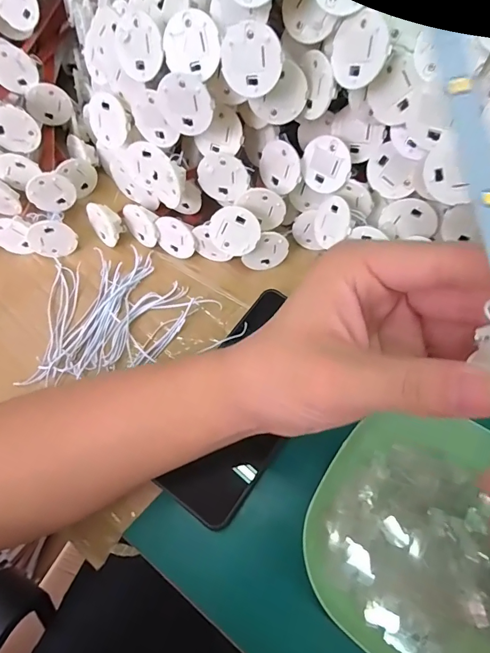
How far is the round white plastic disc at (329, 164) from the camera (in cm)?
30.5
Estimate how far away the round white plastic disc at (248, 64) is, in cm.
25.0
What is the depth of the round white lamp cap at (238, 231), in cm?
31.8
